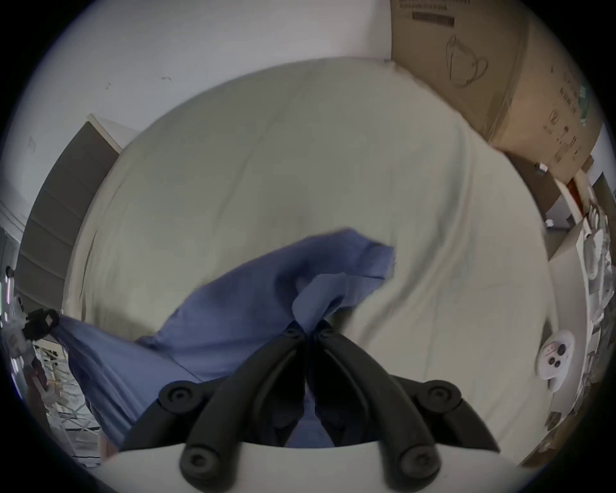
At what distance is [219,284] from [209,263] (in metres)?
0.030

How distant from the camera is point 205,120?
34.2cm

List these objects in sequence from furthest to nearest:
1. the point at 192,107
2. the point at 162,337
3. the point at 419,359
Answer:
the point at 192,107, the point at 162,337, the point at 419,359

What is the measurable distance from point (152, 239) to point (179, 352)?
0.169 m

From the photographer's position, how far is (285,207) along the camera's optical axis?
0.181 metres

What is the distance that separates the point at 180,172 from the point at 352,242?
31.4cm

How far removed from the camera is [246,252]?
0.556 feet

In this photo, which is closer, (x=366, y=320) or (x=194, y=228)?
(x=366, y=320)

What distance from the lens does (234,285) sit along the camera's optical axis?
0.156 metres

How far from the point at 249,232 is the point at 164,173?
0.942 ft

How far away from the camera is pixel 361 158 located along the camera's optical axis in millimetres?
191

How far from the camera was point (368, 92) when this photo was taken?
0.871 feet

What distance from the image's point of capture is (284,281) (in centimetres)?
15.4

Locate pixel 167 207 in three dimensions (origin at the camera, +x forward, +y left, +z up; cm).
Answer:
(22.6, 21.8, 6.1)

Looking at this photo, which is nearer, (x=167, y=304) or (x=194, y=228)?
(x=167, y=304)

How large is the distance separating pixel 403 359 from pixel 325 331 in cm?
8.3

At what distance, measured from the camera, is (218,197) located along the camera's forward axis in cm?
20.6

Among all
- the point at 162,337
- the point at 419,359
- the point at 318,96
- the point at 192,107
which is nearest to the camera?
the point at 419,359

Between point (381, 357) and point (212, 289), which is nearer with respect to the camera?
point (381, 357)

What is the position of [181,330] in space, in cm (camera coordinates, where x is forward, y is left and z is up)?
(14.7, 13.1, -8.6)

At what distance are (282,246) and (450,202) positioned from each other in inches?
7.20

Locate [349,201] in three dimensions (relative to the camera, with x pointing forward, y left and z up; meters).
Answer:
(0.172, -0.040, 0.044)

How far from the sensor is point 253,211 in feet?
0.612
